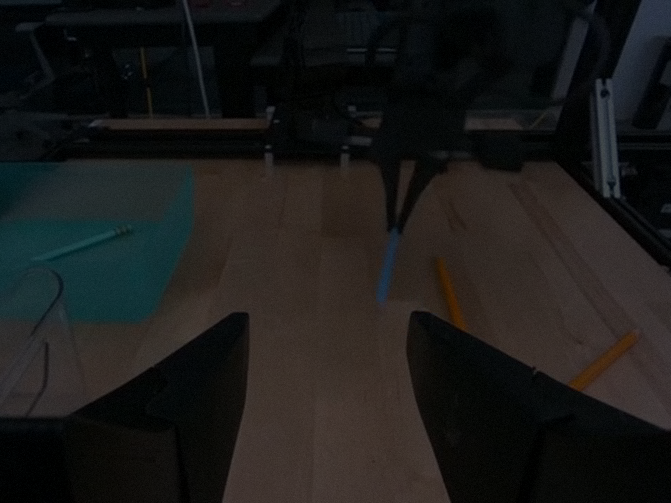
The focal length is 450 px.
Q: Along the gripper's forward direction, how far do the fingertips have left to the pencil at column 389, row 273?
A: 29.4cm
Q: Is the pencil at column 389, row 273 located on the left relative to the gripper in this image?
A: nope
